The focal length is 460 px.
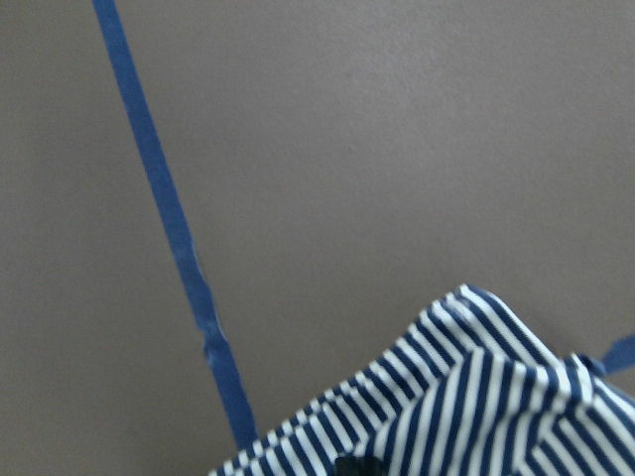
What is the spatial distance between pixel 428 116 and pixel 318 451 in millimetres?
137

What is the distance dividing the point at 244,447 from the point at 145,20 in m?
0.190

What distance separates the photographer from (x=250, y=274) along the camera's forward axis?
0.608ft

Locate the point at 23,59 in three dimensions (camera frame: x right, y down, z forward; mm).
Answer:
(-138, -83, 213)

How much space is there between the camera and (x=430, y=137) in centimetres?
18.8

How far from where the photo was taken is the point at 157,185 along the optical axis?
196mm

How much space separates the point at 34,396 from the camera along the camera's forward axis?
185 millimetres

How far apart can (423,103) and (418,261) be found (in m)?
0.066

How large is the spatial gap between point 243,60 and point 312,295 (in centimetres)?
10.7

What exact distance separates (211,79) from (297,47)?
0.131ft

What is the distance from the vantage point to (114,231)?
0.637 feet

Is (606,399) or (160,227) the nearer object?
(606,399)

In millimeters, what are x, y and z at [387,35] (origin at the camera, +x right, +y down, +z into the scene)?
(29, -87, 197)

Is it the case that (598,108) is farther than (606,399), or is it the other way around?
(598,108)

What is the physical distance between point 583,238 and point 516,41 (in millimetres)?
86

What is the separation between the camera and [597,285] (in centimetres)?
17.1

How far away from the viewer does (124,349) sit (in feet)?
0.606

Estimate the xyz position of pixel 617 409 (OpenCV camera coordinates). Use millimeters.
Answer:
(97, 56, 149)

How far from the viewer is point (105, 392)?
0.182 meters

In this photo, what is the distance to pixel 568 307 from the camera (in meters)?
0.171
